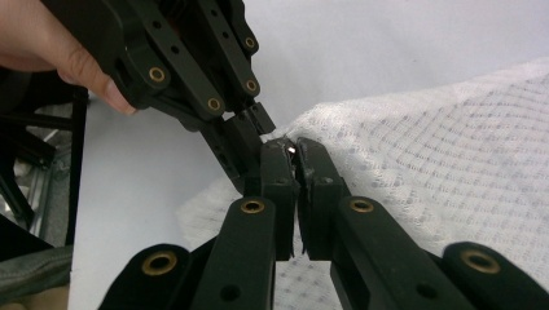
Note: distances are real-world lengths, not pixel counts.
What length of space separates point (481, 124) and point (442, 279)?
0.461ft

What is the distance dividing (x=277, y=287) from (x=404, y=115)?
0.121 metres

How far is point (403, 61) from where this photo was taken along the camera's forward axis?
19.4 cm

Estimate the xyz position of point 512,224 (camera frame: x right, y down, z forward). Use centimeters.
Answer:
(10.7, 3.1, 12.6)

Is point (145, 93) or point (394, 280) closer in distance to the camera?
point (394, 280)

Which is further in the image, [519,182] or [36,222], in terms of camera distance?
[36,222]

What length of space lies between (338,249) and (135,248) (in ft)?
0.462

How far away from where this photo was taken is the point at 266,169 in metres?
0.083

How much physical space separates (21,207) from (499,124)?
1.491m

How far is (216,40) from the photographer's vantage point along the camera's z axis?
123 mm

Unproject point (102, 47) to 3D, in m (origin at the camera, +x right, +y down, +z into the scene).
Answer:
(-0.061, -0.039, 0.100)

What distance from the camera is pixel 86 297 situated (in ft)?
0.521

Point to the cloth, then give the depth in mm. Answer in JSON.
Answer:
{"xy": [440, 141], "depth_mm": 154}

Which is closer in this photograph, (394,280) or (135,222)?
(394,280)

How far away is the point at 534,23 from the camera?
0.607 feet

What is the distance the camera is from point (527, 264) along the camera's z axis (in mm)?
117

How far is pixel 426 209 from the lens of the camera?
0.443 ft

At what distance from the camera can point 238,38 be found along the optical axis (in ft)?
0.436
